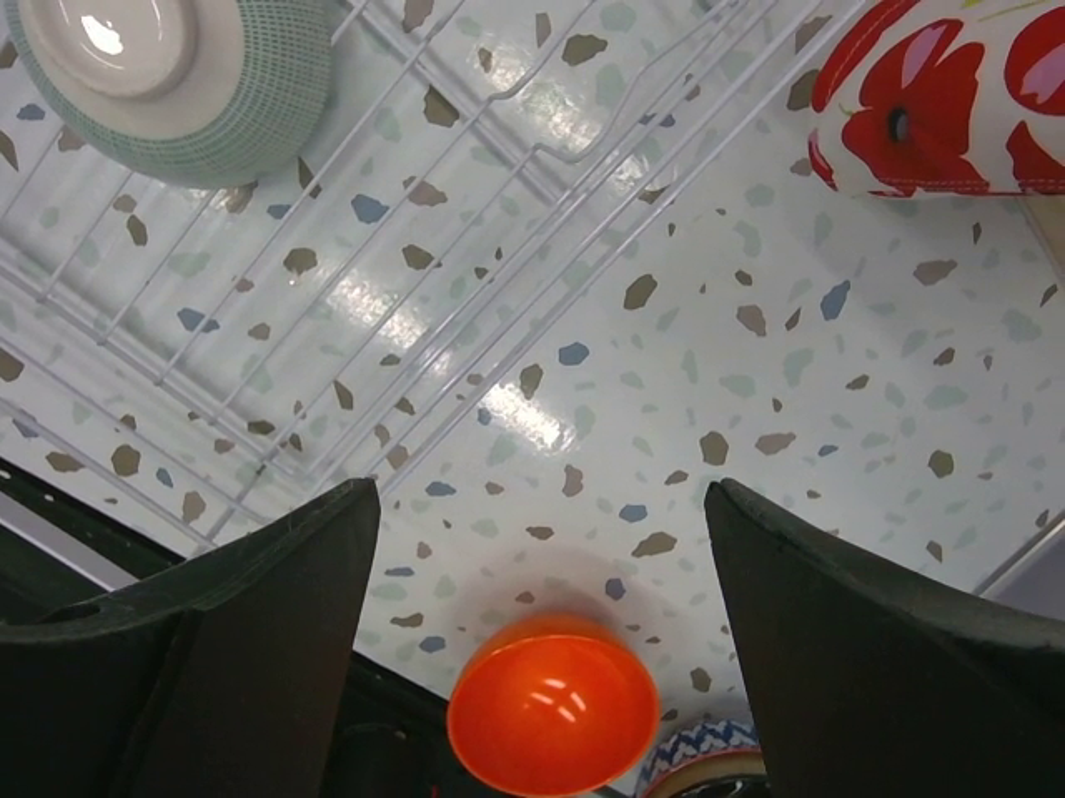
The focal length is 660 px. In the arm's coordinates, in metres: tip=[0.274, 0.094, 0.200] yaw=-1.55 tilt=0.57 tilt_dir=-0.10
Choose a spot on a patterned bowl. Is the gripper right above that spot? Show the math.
Patterned bowl: pixel (202, 92)
Spot straight below the gripper: (513, 328)
Error right in the picture ~ -0.109 m
Error up in the picture ~ 0.099 m
Picture right, in the arm's axes = (cos(yaw), sin(yaw)) = (cos(-1.55), sin(-1.55)) = (0.021, -1.000)
Picture up, in the arm's axes = (-sin(yaw), cos(yaw)) = (1.000, 0.021)
Move = error right * picture right + error up * picture up = -0.109 * (0.021, -1.000) + 0.099 * (1.000, 0.021) = (0.097, 0.111) m
Target = tip + move = (0.274, 0.094) + (0.097, 0.111) = (0.371, 0.205) m
Length of the move = sqrt(0.097**2 + 0.111**2) = 0.147 m
Lined up (within 0.02 m)? 0.147 >= 0.02, so no
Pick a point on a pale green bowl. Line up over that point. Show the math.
Pale green bowl: pixel (272, 115)
Spot straight below the gripper: (513, 328)
Error right in the picture ~ -0.092 m
Error up in the picture ~ 0.094 m
Picture right, in the arm's axes = (cos(yaw), sin(yaw)) = (cos(-1.55), sin(-1.55)) = (0.021, -1.000)
Picture up, in the arm's axes = (-sin(yaw), cos(yaw)) = (1.000, 0.021)
Move = error right * picture right + error up * picture up = -0.092 * (0.021, -1.000) + 0.094 * (1.000, 0.021) = (0.092, 0.094) m
Target = tip + move = (0.274, 0.094) + (0.092, 0.094) = (0.366, 0.188) m
Length of the move = sqrt(0.092**2 + 0.094**2) = 0.132 m
Already lined up (within 0.02 m)? 0.132 >= 0.02, so no
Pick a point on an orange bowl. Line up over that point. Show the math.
Orange bowl: pixel (553, 714)
Spot straight below the gripper: (513, 328)
Error right in the picture ~ 0.020 m
Error up in the picture ~ -0.226 m
Picture right, in the arm's axes = (cos(yaw), sin(yaw)) = (cos(-1.55), sin(-1.55)) = (0.021, -1.000)
Picture up, in the arm's axes = (-sin(yaw), cos(yaw)) = (1.000, 0.021)
Move = error right * picture right + error up * picture up = 0.020 * (0.021, -1.000) + (-0.226) * (1.000, 0.021) = (-0.226, -0.025) m
Target = tip + move = (0.274, 0.094) + (-0.226, -0.025) = (0.048, 0.069) m
Length of the move = sqrt((-0.226)**2 + (-0.025)**2) = 0.227 m
Already lined up (within 0.02 m)? 0.227 >= 0.02, so no
